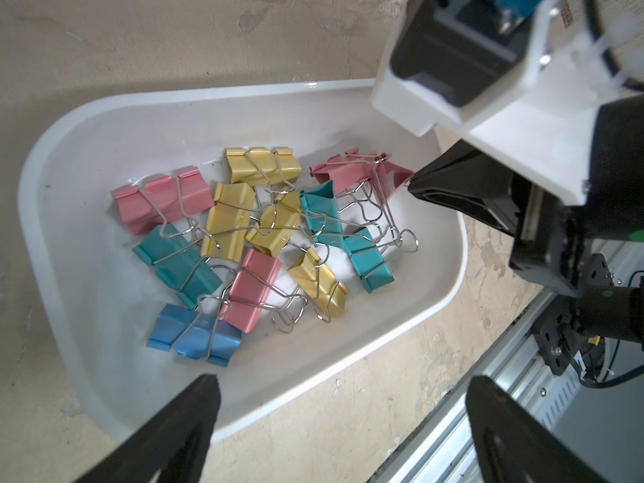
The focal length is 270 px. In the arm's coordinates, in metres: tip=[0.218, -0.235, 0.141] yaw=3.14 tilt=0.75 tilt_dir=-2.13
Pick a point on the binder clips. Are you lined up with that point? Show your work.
Binder clips: at (240, 234)
Where the gripper would land if lowered vertically: (275, 329)
Error right in the image ≈ -0.030 m
Error up in the image ≈ 0.064 m
Image right, in the arm's axes = (cos(yaw), sin(yaw)) = (cos(3.14), sin(3.14)) = (-1.000, 0.002)
Image up, in the arm's axes = (-sin(yaw), cos(yaw)) = (-0.002, -1.000)
Move = error right × image right + error up × image up = -0.030 × (-1.000, 0.002) + 0.064 × (-0.002, -1.000) = (0.030, -0.064) m
New position = tip + move = (0.218, -0.235) + (0.030, -0.064) = (0.248, -0.299) m
Length of the move = √(0.030² + (-0.064)²) = 0.071 m
Lined up (within 0.02 m)? 0.071 ≥ 0.02, so no
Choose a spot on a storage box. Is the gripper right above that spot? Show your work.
Storage box: at (26, 200)
Where the gripper would land if lowered vertically: (275, 329)
Error right in the image ≈ -0.113 m
Error up in the image ≈ 0.065 m
Image right, in the arm's axes = (cos(yaw), sin(yaw)) = (cos(3.14), sin(3.14)) = (-1.000, 0.002)
Image up, in the arm's axes = (-sin(yaw), cos(yaw)) = (-0.002, -1.000)
Move = error right × image right + error up × image up = -0.113 × (-1.000, 0.002) + 0.065 × (-0.002, -1.000) = (0.113, -0.065) m
New position = tip + move = (0.218, -0.235) + (0.113, -0.065) = (0.331, -0.300) m
Length of the move = √(0.113² + (-0.065)²) = 0.130 m
Lined up (within 0.02 m)? 0.130 ≥ 0.02, so no
